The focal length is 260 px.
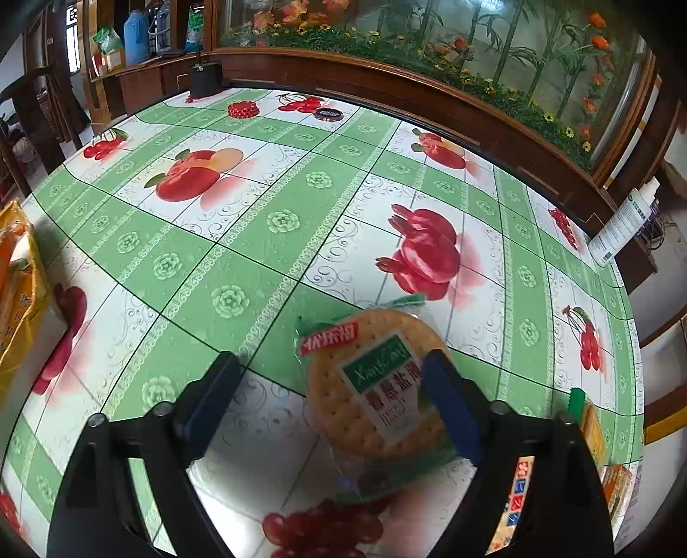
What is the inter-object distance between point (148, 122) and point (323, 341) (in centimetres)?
39.0

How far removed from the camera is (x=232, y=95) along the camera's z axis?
0.315 meters

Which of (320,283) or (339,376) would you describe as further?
(320,283)

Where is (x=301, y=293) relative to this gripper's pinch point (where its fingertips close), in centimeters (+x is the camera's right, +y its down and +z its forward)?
(-1.6, -2.8, 1.8)

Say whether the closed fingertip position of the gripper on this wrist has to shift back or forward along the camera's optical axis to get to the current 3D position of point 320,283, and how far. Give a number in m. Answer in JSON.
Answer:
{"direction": "forward", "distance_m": 0.023}

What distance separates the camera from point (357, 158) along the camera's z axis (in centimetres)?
23.6

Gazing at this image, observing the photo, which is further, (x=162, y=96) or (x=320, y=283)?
(x=162, y=96)

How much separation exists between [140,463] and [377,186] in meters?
0.255

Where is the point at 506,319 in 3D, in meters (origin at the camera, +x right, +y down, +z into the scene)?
(0.128, 0.027, 0.159)

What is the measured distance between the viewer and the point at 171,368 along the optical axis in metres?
0.113

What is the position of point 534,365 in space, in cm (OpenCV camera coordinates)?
(14.6, 6.0, 14.1)

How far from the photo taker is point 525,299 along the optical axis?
0.564 feet

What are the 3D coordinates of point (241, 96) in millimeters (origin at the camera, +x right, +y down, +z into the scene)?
(-134, -280, 313)

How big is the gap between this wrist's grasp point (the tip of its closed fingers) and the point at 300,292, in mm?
38

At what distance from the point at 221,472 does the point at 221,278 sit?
0.106m

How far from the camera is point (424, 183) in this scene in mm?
229

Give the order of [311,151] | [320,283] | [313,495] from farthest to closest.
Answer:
1. [311,151]
2. [320,283]
3. [313,495]

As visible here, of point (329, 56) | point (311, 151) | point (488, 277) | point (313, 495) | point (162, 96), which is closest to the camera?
point (313, 495)

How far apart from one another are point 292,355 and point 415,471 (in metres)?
0.082

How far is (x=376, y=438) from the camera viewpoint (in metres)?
0.095

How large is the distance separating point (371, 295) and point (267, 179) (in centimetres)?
12.7

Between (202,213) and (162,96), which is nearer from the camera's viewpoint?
(202,213)

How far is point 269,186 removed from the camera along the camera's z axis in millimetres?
196

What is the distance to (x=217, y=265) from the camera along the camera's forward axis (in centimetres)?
15.0

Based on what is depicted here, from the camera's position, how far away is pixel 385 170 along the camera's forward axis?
0.762 ft

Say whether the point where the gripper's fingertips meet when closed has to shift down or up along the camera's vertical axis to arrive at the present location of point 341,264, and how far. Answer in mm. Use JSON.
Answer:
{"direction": "up", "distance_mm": 46}
